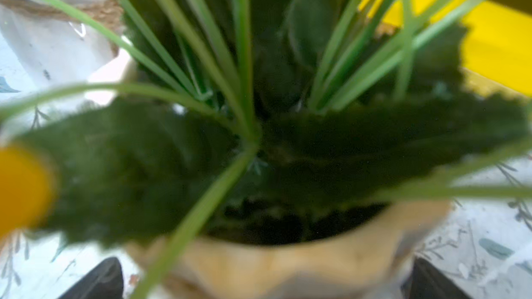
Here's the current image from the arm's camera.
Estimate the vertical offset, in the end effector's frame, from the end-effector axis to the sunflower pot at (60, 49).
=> Up by 2.0 inches
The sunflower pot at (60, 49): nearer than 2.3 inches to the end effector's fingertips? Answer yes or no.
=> No
